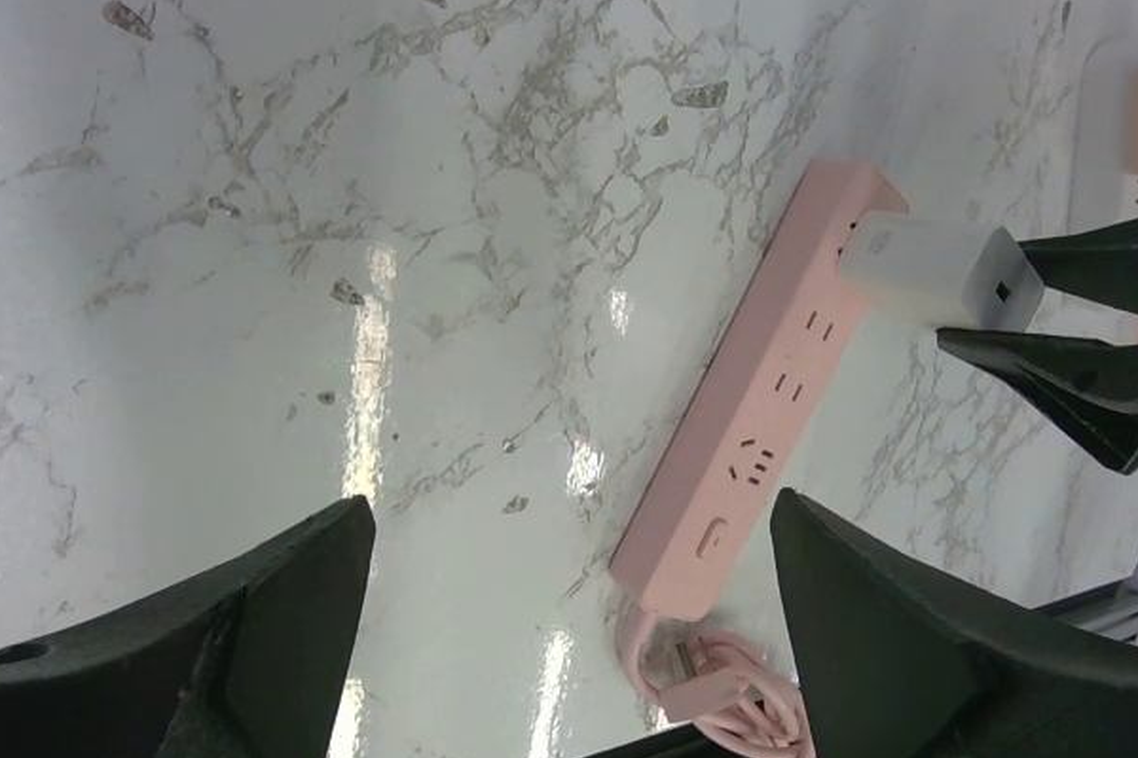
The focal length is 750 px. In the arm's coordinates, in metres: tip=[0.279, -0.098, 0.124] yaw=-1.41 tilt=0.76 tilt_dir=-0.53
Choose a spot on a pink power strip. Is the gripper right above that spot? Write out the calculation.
Pink power strip: at (797, 317)
Going straight down, the gripper lands at: (389, 381)
Gap right in the picture: about 0.159 m
Gap up in the picture: about 0.010 m
Picture right, in the arm's axes = (cos(yaw), sin(yaw)) = (cos(-1.41), sin(-1.41)) = (0.160, -0.987)
Picture up, in the arm's axes = (-sin(yaw), cos(yaw)) = (0.987, 0.160)
Move = gap right * picture right + gap up * picture up = 0.159 * (0.160, -0.987) + 0.010 * (0.987, 0.160) = (0.035, -0.155) m
Target = tip + move = (0.279, -0.098) + (0.035, -0.155) = (0.314, -0.253) m
Length of the move = sqrt(0.035^2 + (-0.155)^2) = 0.159 m
Lined up (within 0.02 m)? 0.159 >= 0.02, so no
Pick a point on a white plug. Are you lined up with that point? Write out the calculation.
White plug: at (932, 273)
Going straight down, the gripper lands at: (389, 381)
Gap right in the picture: about 0.181 m
Gap up in the picture: about 0.030 m
Picture right, in the arm's axes = (cos(yaw), sin(yaw)) = (cos(-1.41), sin(-1.41)) = (0.160, -0.987)
Picture up, in the arm's axes = (-sin(yaw), cos(yaw)) = (0.987, 0.160)
Move = gap right * picture right + gap up * picture up = 0.181 * (0.160, -0.987) + 0.030 * (0.987, 0.160) = (0.059, -0.174) m
Target = tip + move = (0.279, -0.098) + (0.059, -0.174) = (0.338, -0.272) m
Length of the move = sqrt(0.059^2 + (-0.174)^2) = 0.184 m
Lined up (within 0.02 m)? 0.184 >= 0.02, so no
